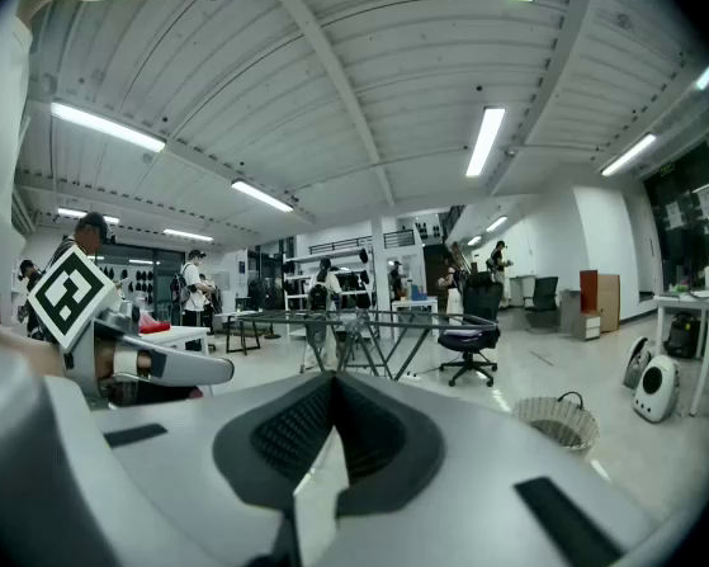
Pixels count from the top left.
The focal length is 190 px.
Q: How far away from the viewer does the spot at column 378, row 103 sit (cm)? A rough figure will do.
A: About 148cm.
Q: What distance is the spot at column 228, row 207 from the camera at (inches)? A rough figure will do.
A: 126in or so.
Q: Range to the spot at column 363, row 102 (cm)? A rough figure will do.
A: About 146cm.
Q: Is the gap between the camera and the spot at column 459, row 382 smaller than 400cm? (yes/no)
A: yes
